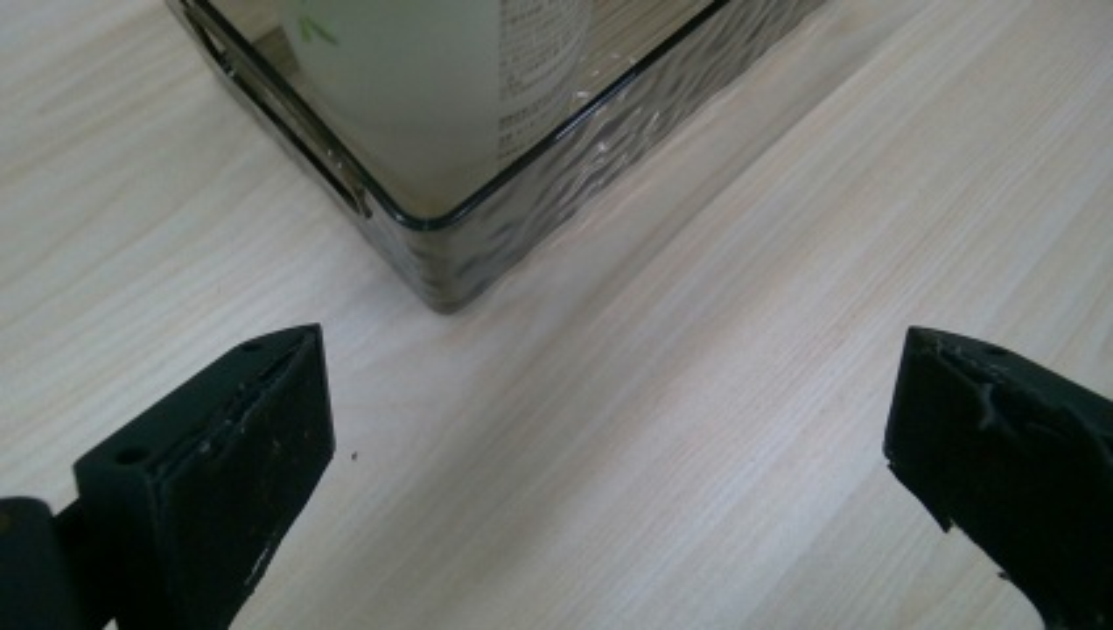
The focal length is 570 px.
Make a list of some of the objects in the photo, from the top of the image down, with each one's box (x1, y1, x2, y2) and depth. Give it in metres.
1. translucent white bottle: [278, 0, 591, 218]; 0.141 m
2. gray transparent plastic tray: [168, 0, 827, 312]; 0.160 m

